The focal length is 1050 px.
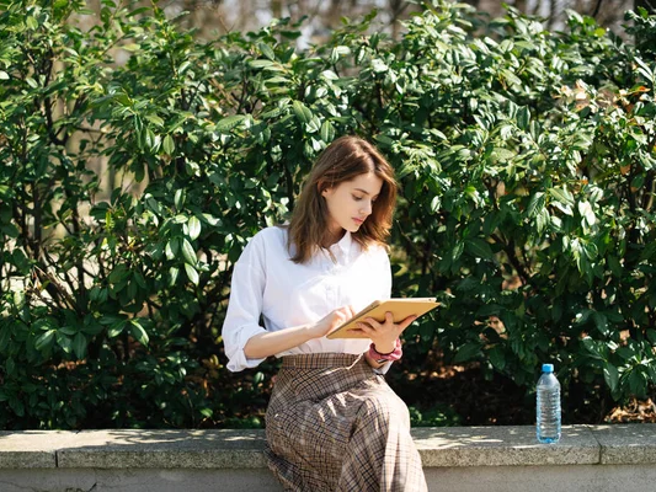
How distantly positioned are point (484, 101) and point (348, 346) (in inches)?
53.6

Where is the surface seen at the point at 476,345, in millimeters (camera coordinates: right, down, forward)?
(600, 399, 4215)

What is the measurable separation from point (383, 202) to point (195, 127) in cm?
94

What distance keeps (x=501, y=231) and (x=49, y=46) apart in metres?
2.09

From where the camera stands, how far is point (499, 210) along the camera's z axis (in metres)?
4.06

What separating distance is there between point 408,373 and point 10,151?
81.7 inches

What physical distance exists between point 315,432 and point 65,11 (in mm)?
2311

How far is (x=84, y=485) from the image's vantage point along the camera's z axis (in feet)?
12.8

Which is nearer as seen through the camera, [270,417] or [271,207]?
[270,417]

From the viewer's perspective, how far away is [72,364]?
4863mm

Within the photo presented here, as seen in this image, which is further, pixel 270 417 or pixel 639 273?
pixel 639 273

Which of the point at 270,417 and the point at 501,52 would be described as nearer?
the point at 270,417

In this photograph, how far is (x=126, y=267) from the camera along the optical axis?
164 inches

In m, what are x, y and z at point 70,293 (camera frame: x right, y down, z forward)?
(-1.15, 0.21, 4.69)

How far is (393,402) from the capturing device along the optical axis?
3.50 metres

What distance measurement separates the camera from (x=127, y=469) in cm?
386

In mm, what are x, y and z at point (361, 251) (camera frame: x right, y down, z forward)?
(122, 20, 3834)

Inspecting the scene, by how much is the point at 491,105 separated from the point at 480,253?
722 mm

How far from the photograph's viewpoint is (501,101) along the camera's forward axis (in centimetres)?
443

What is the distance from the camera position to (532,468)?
3.81m

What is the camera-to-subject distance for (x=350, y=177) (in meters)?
3.63
